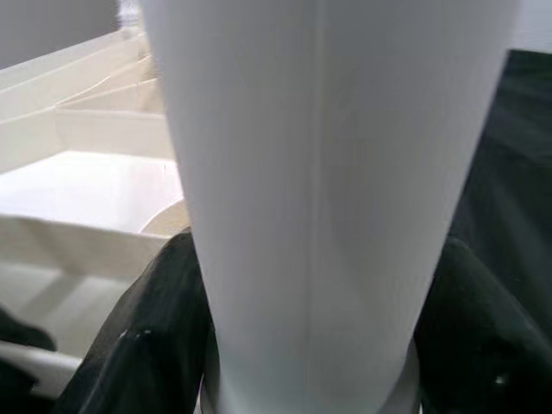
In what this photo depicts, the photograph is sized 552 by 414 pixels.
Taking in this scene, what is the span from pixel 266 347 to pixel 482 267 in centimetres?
4.2

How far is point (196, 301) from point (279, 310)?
0.060 ft

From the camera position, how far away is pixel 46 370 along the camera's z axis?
0.438ft

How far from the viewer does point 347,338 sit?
54 mm

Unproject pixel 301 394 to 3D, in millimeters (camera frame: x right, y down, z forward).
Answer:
(4, 32, 58)

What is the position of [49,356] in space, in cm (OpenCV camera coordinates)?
(-8.5, 5.8, 13.2)

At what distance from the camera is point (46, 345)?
0.488ft

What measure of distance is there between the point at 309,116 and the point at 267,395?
1.83 inches

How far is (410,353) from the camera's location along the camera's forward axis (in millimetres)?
64

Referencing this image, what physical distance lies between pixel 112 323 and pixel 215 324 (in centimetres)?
1.7

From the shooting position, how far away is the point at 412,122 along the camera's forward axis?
1.75 inches

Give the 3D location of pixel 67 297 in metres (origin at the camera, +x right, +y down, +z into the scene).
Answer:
(-0.112, 0.051, 0.188)

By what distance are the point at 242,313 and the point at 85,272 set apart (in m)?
0.18

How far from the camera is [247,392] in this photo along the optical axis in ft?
0.20

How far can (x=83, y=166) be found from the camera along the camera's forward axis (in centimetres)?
27.2

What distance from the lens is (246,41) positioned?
40 millimetres

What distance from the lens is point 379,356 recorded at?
57 mm

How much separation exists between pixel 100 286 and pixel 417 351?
18.0 centimetres
